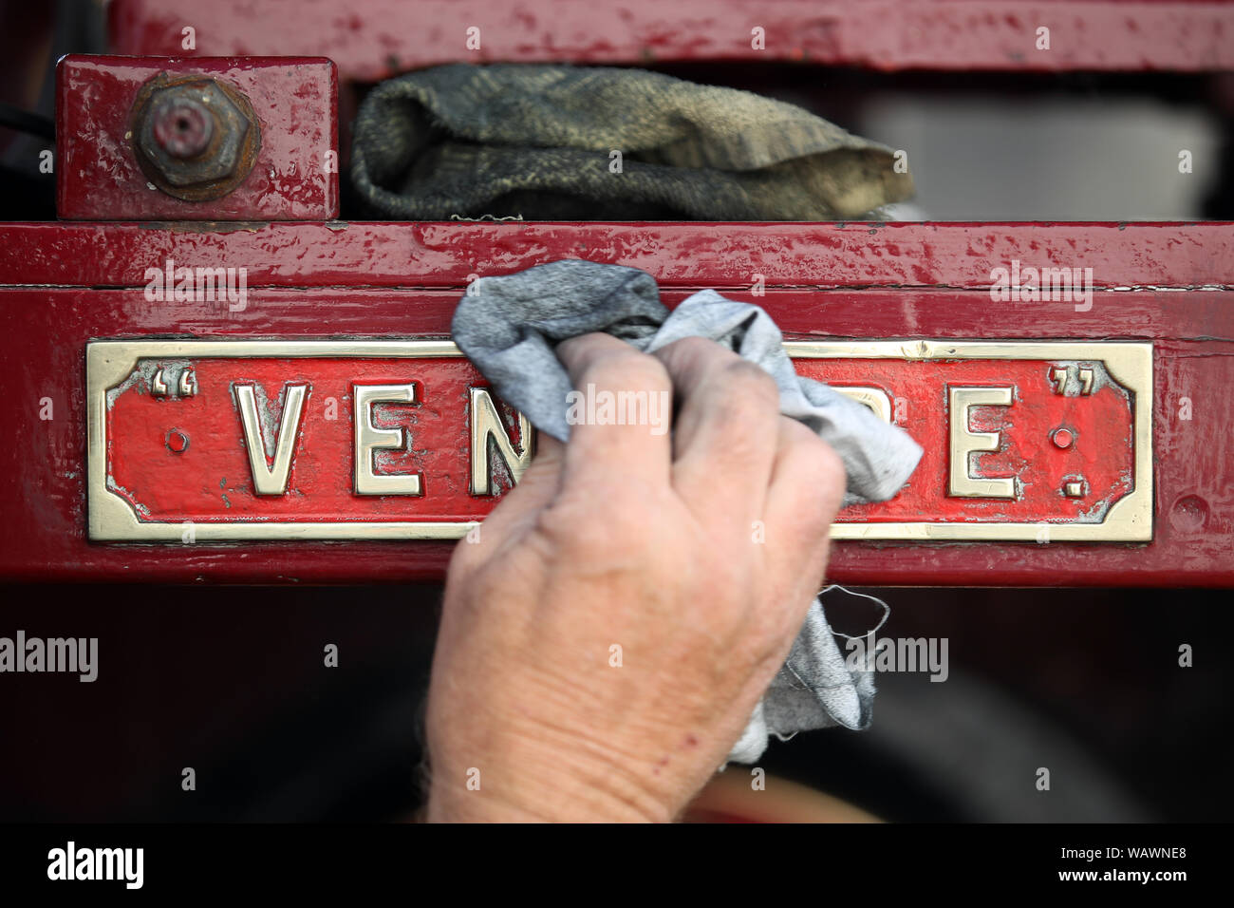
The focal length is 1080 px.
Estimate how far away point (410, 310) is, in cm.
27.6
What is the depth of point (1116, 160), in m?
0.358
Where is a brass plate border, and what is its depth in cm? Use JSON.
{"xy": [123, 518], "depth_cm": 27.5}
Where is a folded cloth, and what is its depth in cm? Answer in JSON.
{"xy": [604, 147], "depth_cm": 30.0}
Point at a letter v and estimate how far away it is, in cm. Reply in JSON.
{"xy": [258, 439], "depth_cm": 27.2}
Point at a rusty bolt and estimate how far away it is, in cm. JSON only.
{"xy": [194, 136], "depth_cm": 26.5}
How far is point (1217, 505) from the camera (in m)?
0.279
